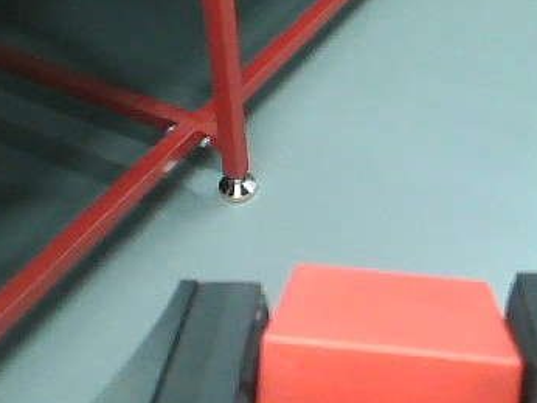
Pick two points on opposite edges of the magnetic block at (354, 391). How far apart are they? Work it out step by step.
Real span ~ 3.3 cm
Edges: (260, 390), (519, 395)
Span in pixels = sqrt((519 - 260)**2 + (395 - 390)**2) = 259 px
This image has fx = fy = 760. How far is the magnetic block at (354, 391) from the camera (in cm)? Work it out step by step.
Distance from the camera = focal length * real span / span in pixels = 760 * 3.3 / 259 = 9.7 cm
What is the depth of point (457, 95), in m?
1.90
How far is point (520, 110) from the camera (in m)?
1.85
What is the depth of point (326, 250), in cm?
148.1
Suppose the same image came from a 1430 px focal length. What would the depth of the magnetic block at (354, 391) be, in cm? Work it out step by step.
Distance from the camera = focal length * real span / span in pixels = 1430 * 3.3 / 259 = 18.2 cm
